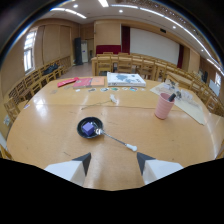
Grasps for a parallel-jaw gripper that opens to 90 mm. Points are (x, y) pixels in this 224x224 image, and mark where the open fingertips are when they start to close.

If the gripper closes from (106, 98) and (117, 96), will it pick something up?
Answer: Yes

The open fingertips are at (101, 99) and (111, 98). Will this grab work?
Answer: No

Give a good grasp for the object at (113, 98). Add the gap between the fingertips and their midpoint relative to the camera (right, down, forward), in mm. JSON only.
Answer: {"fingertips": [[108, 99], [116, 98]], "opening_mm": 42, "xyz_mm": [2, -71, 465]}

